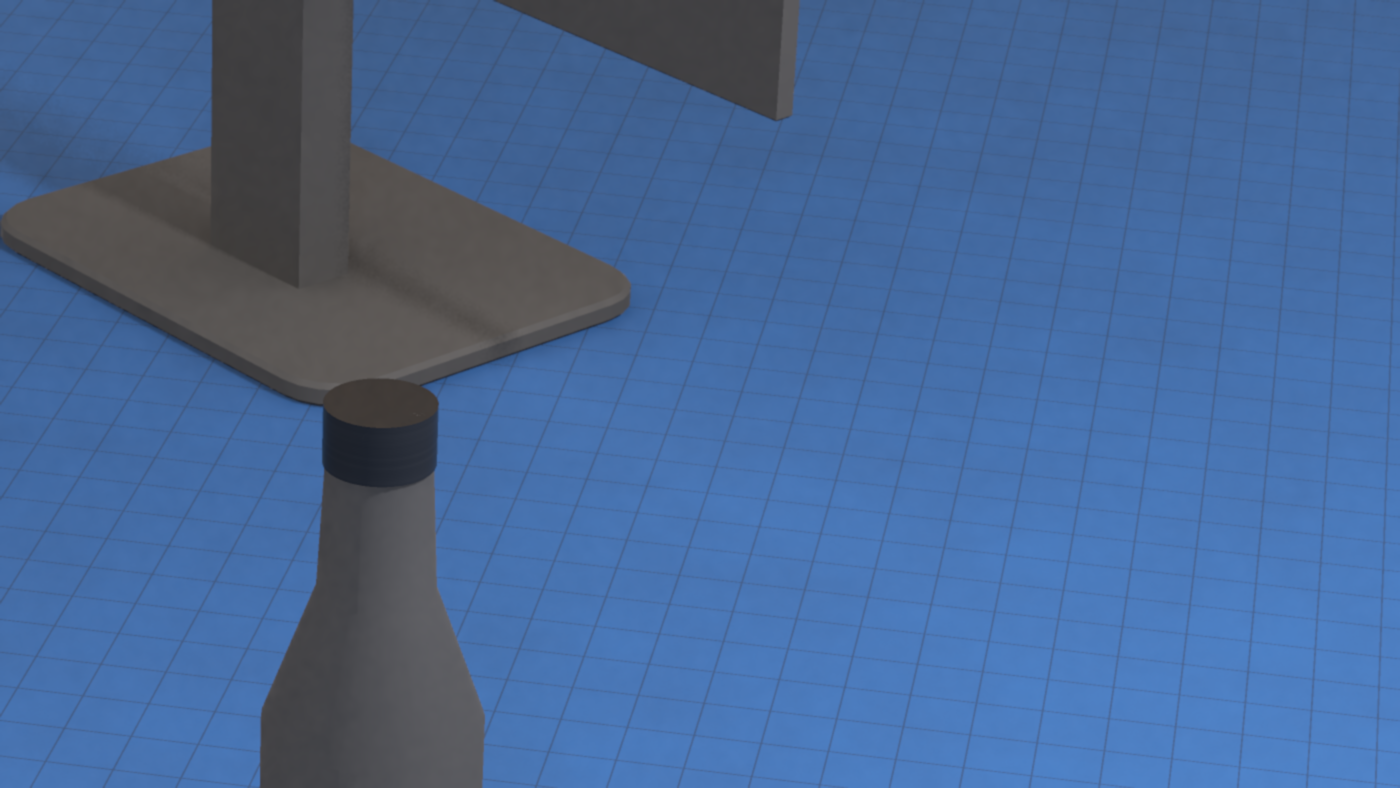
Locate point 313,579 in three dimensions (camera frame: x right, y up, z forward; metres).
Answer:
(-0.134, -0.064, 1.595)

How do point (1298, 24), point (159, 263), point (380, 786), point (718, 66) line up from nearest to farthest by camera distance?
point (380, 786), point (718, 66), point (159, 263), point (1298, 24)

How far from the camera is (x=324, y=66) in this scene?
176.1cm

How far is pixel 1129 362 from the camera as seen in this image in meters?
1.795

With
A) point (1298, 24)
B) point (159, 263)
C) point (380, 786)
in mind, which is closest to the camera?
point (380, 786)

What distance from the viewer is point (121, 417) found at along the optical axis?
1704 millimetres

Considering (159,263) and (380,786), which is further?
(159,263)

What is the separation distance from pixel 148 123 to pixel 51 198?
0.114 metres

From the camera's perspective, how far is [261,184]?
179.2 centimetres

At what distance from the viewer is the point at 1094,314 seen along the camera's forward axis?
183.5 cm

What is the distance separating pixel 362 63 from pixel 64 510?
457 mm

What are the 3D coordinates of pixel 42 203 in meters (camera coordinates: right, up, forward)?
(-0.266, 0.077, 1.856)

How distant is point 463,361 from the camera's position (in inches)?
68.93

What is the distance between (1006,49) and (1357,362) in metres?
0.349

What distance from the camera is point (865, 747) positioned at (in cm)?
150.8

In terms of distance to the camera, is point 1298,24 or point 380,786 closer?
point 380,786

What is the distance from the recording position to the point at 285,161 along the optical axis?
5.830 feet

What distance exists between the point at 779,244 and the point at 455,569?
324 mm

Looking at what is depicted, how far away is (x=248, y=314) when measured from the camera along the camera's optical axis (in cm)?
176.9

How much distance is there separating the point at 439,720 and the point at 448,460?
48.1cm

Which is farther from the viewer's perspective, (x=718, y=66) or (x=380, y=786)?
(x=718, y=66)

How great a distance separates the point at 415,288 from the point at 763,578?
25.2cm

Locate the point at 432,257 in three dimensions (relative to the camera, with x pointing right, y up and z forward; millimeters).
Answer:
(-106, 54, 1827)
